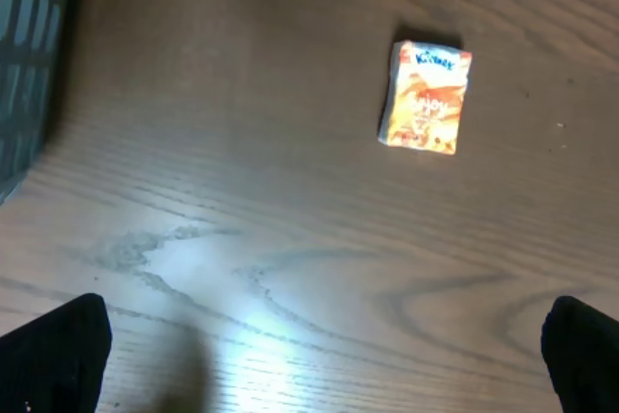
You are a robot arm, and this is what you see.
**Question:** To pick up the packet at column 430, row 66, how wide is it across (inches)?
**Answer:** 2.0 in

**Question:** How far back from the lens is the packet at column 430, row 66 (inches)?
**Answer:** 12.2 in

